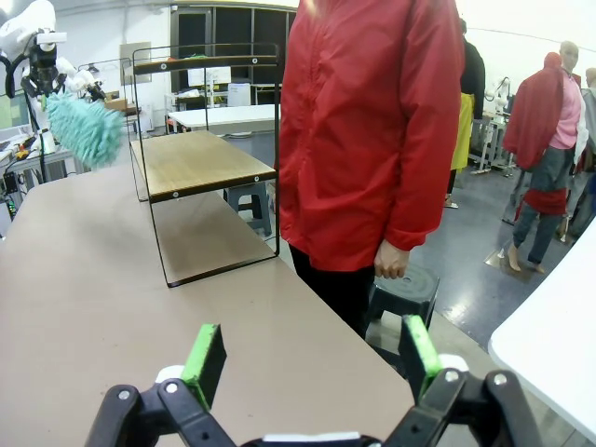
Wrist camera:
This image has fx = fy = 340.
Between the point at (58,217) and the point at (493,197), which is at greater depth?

The point at (493,197)

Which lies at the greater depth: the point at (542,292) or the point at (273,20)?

The point at (273,20)

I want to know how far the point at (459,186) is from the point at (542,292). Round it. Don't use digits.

Eleven feet

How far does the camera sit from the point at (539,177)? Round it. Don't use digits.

Six feet

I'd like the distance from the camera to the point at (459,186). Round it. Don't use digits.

Twelve feet

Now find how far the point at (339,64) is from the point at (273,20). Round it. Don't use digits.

Twenty-five feet

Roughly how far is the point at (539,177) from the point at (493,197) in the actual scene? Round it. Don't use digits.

Five feet

